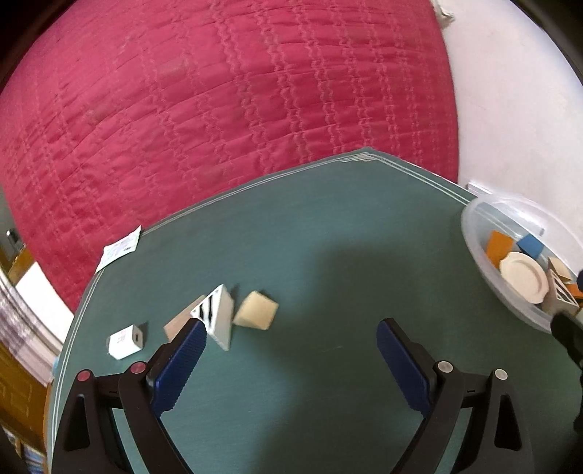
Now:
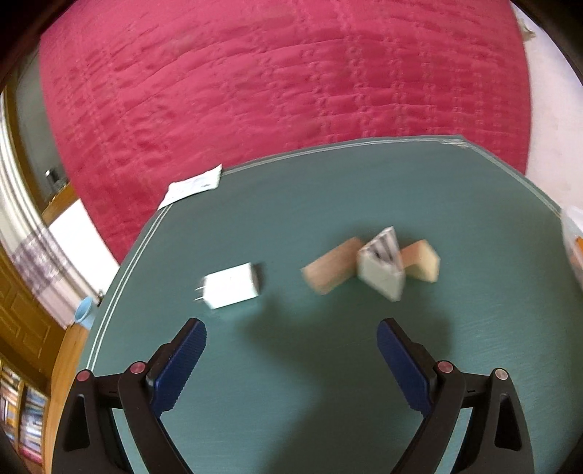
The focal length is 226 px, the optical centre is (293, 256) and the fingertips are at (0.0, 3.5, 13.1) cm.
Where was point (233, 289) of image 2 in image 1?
[126, 345]
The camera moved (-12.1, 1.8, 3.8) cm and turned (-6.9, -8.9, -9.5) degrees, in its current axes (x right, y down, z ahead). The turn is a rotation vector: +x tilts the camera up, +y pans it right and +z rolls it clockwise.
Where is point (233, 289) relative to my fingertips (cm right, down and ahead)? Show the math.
In image 1: (126, 345)
Lens distortion: too large to triangulate
Depth ~ 18.7 cm
Right of the camera ~ -5.1 cm
Down from the camera ~ 2.8 cm
Offset = (right, down, depth) - fingertips = (-5.1, 2.8, 18.7) - (0.0, 3.5, 13.1) = (-5.1, -0.7, 5.6) cm
Would the fingertips close on that exact spot? no
